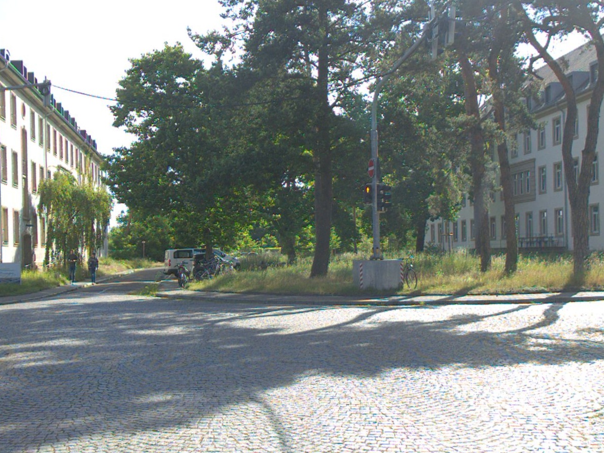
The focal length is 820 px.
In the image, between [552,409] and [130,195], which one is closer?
[552,409]

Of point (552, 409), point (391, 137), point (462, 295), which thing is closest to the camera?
point (552, 409)

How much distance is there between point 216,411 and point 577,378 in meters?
4.45

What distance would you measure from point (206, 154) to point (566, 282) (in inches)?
904

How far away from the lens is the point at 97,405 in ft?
26.8

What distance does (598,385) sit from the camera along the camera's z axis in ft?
30.8

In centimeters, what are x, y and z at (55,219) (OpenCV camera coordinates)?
(-1754, -46, 5787)

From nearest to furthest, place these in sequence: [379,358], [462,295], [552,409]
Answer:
[552,409], [379,358], [462,295]

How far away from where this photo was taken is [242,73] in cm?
3066

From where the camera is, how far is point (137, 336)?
595 inches

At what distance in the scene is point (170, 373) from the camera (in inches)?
401

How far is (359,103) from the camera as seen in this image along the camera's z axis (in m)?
30.6

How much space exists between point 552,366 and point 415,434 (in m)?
4.56

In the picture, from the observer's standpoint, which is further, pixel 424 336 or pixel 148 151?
pixel 148 151

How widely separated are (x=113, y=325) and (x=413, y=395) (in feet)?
34.0

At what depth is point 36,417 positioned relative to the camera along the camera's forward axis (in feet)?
25.1

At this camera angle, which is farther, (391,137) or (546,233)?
(546,233)

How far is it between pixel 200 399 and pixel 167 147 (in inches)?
1431

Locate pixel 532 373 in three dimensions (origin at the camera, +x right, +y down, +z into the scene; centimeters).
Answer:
(277, 169, 1001)

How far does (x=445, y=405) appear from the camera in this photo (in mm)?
8028

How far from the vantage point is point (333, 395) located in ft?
28.6

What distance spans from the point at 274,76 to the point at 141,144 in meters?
21.2

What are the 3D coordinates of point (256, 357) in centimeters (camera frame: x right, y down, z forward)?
(-67, 181, 1186)
